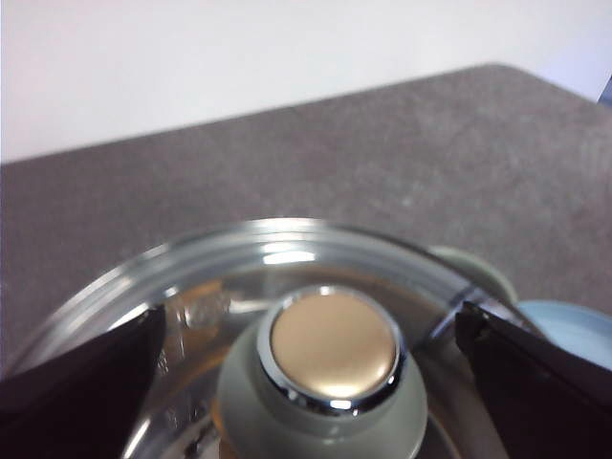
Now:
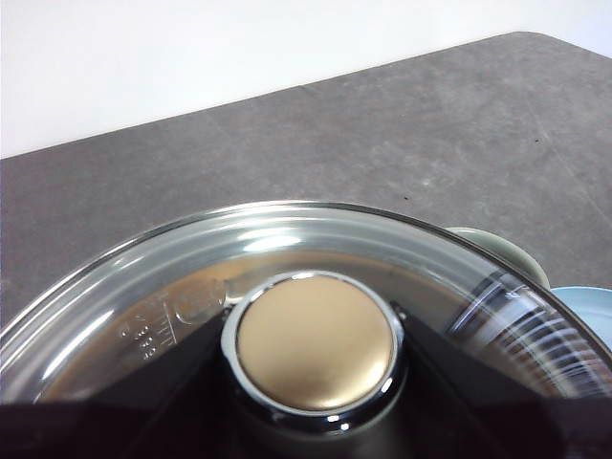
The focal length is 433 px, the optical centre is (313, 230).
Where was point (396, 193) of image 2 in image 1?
[379, 211]
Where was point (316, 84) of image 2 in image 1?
[305, 105]
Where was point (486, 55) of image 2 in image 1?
[462, 85]
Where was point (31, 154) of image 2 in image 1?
[25, 161]
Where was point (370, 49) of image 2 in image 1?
[356, 74]
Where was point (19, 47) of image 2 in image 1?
[22, 58]
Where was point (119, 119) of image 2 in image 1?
[114, 130]
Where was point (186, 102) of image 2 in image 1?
[180, 117]
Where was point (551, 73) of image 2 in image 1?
[522, 104]
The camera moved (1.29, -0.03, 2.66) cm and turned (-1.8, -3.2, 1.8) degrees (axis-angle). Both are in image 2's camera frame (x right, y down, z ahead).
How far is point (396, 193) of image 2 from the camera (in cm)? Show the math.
Match in image 1: (379, 211)
Lens distortion: small
With the camera's turn undone = (379, 211) rotated by (1.8, 3.2, -1.8) degrees = (403, 195)
Shift in x = 403 − 396 = 7 px, too small to triangulate
Depth by eye ≈ 46.7 cm
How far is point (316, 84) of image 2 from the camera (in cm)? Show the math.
Match in image 1: (305, 105)
Lens distortion: small
With the camera's turn undone = (305, 105) rotated by (1.8, 3.2, -1.8) degrees = (325, 90)
Shift in x = 325 − 316 = 9 px, too small to triangulate
Depth by eye ≈ 66.2 cm
